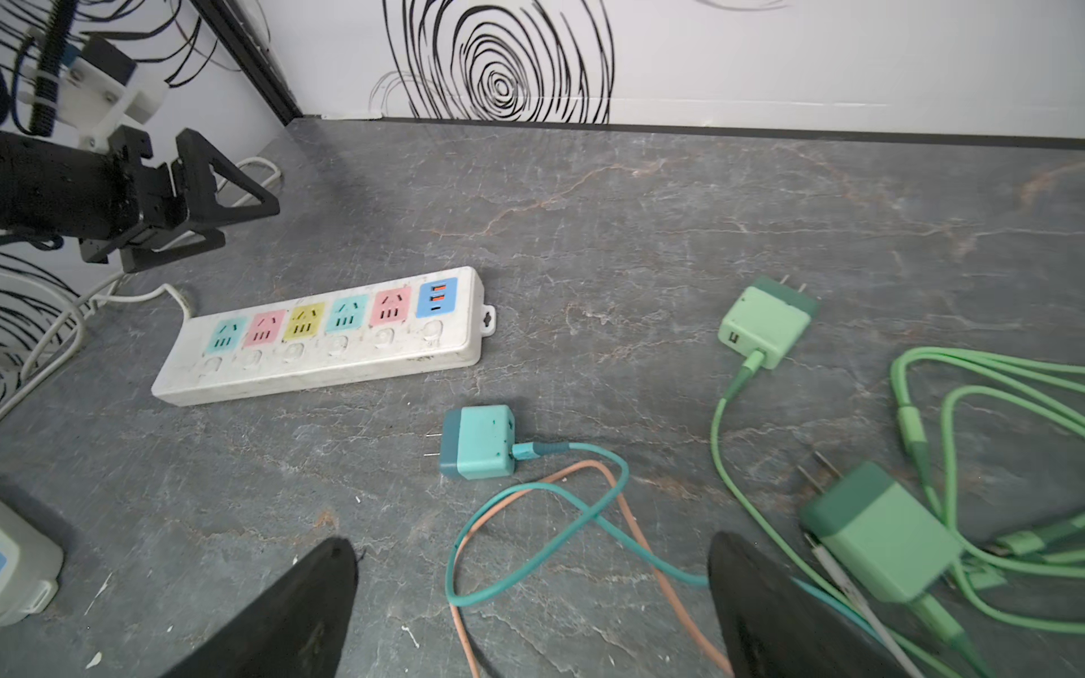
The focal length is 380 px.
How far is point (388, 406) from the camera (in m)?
0.308
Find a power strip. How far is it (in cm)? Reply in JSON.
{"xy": [408, 326], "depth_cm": 30.4}
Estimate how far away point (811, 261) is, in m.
0.285
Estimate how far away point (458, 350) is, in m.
0.282
